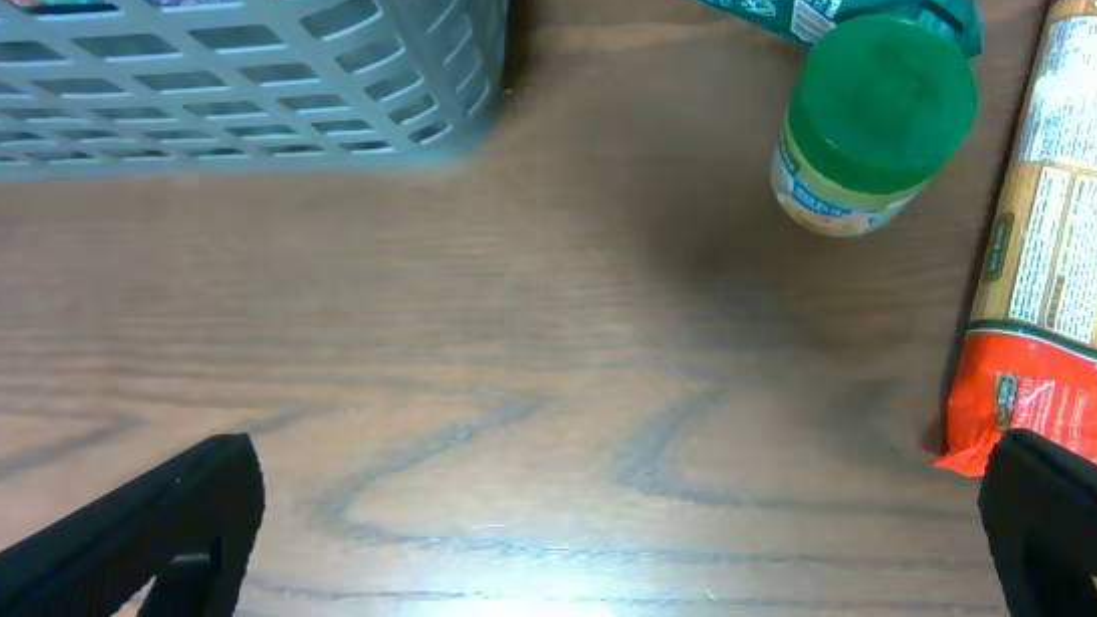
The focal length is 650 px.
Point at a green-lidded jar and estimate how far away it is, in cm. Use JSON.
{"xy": [885, 95], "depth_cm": 24.1}
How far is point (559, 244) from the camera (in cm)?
31.9
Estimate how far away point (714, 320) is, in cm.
30.3
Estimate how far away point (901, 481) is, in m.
0.28
